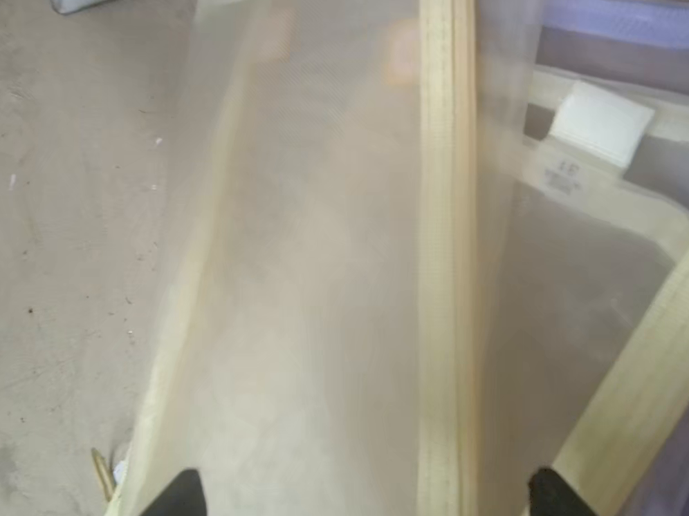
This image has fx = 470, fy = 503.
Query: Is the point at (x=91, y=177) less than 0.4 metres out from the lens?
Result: yes
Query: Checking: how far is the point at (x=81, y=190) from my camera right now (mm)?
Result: roughly 233 millimetres
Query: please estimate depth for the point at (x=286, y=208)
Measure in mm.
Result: roughly 174 millimetres
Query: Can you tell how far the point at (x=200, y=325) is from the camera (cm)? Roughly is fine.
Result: roughly 19 centimetres
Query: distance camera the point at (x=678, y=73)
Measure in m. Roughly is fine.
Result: roughly 0.13 metres
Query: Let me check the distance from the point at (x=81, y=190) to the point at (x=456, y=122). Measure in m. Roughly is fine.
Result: roughly 0.19 metres
